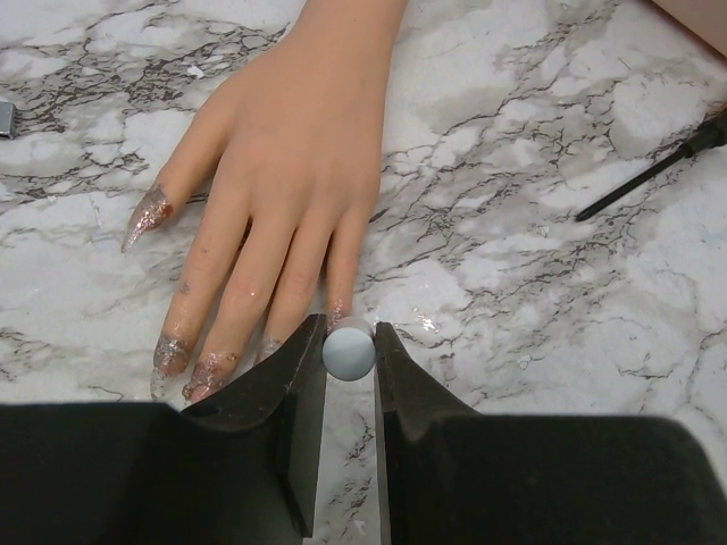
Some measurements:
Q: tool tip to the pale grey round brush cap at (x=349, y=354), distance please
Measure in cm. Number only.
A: 2.4
